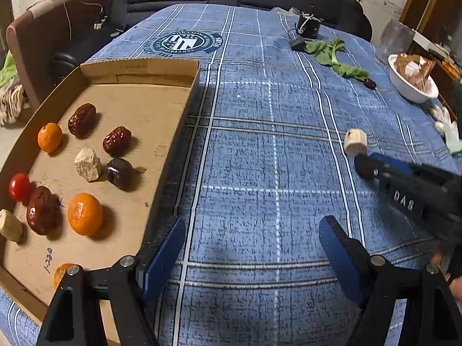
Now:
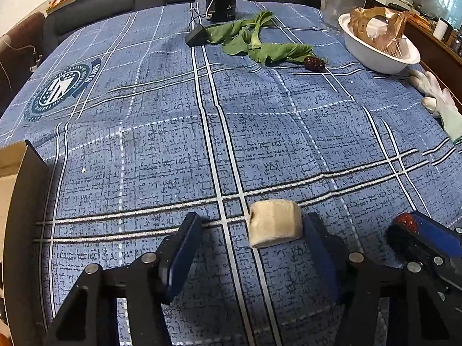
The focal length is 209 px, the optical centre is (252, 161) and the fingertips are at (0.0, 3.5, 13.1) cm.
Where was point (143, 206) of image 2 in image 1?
[287, 122]
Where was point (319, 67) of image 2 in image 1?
[372, 86]
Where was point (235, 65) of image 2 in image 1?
[325, 71]
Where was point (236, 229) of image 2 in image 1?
[335, 145]
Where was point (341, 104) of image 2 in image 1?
[383, 108]
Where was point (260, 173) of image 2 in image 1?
[345, 126]
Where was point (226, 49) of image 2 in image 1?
[317, 59]
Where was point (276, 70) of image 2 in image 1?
[349, 80]
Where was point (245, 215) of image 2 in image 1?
[339, 139]
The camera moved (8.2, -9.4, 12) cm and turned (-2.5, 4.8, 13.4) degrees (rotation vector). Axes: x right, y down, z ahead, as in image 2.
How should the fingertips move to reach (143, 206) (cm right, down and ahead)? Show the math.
In image 1: (287, 122)
Lens distortion: too large to triangulate
Depth by eye ≈ 12.4 cm
Right of the camera ≈ -7.3 cm
Down from the camera ≈ 3.0 cm
Offset = (right, down, depth) − fingertips = (-7.3, 3.0, 12.4) − (0.0, 3.5, 13.1) = (-7.3, -0.5, -0.7) cm
Would closing now pinch that exact spot? no
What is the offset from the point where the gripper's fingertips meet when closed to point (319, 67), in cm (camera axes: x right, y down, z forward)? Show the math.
In image 1: (372, 86)
Lens distortion: too large to triangulate
Depth by eye ≈ 23.0 cm
Right of the camera ≈ 8.2 cm
Down from the camera ≈ -11.8 cm
Offset = (right, down, depth) − fingertips = (8.2, -11.8, 23.0) − (0.0, 3.5, 13.1) = (8.2, -15.3, 9.9) cm
Would closing now pinch that exact spot? no
